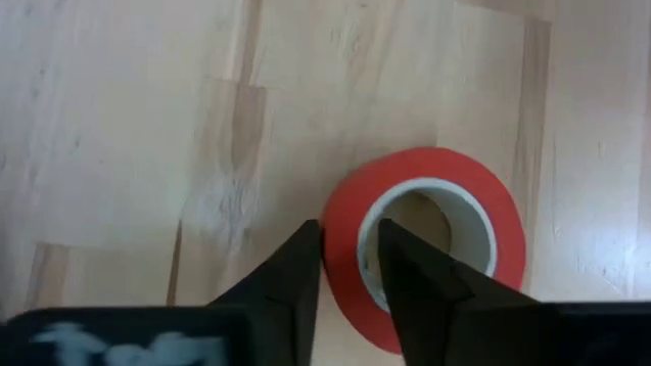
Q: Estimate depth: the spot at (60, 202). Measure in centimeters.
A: 11.0 cm, roughly.
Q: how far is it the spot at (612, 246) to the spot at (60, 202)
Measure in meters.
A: 0.205 m or so.
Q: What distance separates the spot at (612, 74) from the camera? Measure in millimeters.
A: Maybe 137 mm.
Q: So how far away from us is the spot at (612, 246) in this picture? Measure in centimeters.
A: The spot at (612, 246) sits about 13.2 cm away.
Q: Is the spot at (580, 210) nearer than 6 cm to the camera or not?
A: No.
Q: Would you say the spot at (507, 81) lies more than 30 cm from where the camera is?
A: No.
